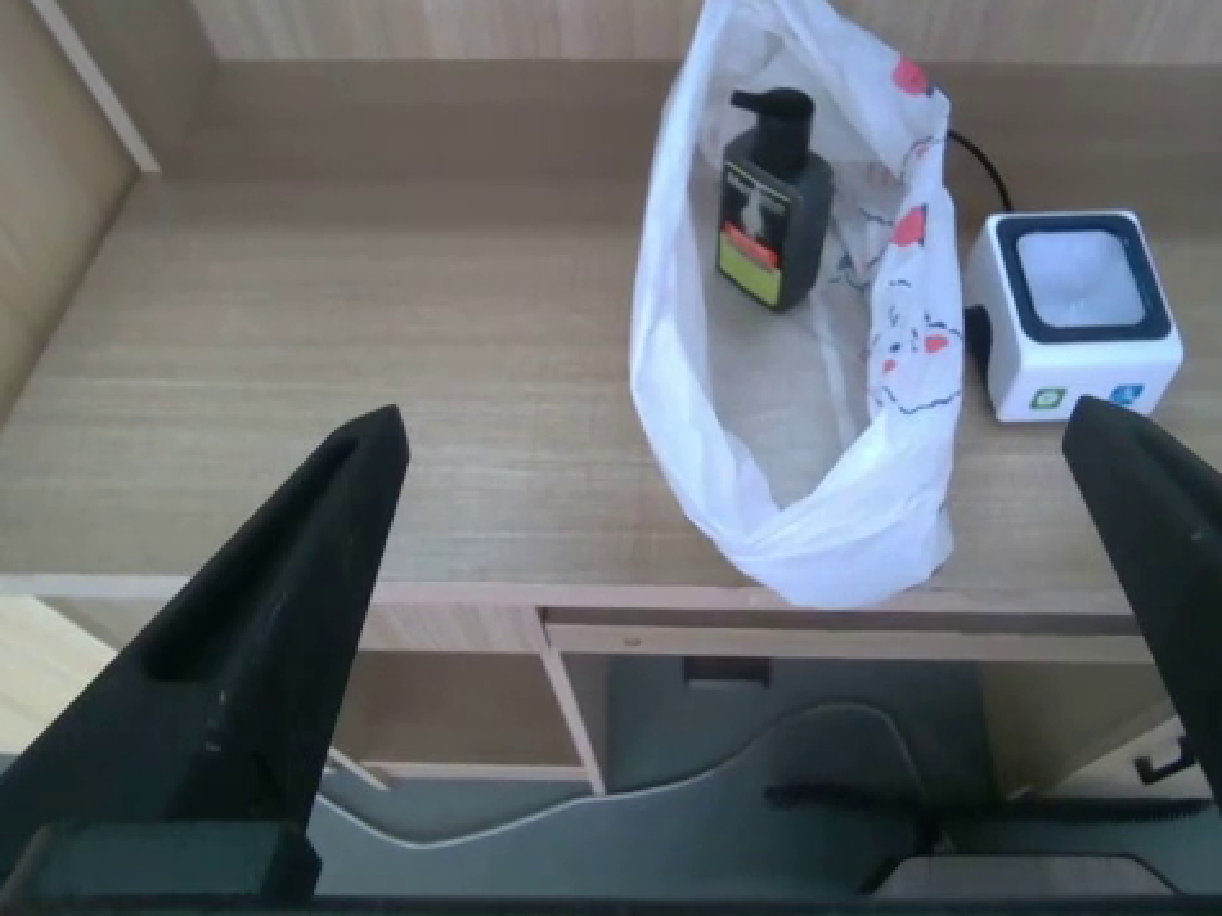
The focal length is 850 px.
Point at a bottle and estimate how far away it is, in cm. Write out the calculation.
Pixel: (775, 173)
Opposite edges: (768, 304), (784, 89)
Size in pixels = sqrt((784 - 768)^2 + (304 - 89)^2) = 216 px
Physical size: about 13.0 cm
Distance from the camera = focal length * physical size / size in pixels = 850 * 13.0 / 216 = 51.2 cm
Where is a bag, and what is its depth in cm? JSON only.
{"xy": [798, 402], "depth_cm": 50.6}
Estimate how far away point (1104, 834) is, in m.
1.054
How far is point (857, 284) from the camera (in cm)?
54.6
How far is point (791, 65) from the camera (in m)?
0.520
